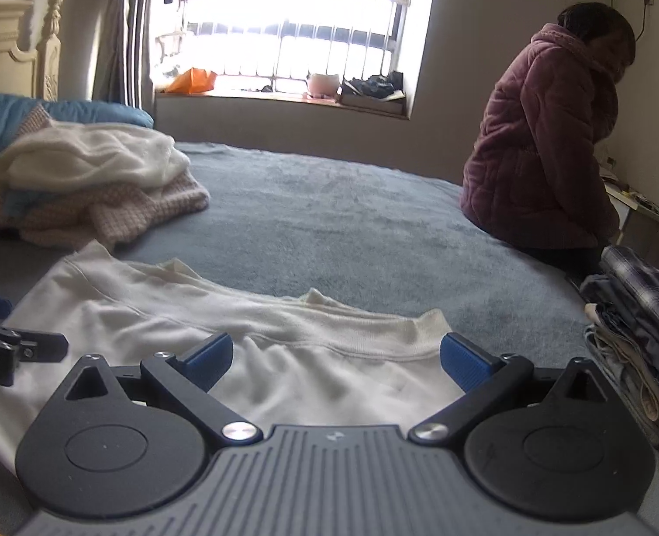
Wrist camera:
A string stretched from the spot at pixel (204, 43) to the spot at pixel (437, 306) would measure 244.4 cm.
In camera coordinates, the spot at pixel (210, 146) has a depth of 97.0 cm.
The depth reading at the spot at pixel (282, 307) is 34.4 cm.
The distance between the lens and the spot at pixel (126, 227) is 41.3 cm.
